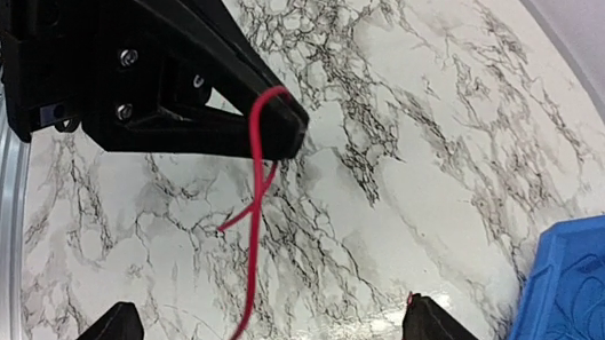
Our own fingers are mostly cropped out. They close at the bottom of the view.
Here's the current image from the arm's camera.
the blue bin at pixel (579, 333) fingertip range ... 0.36m
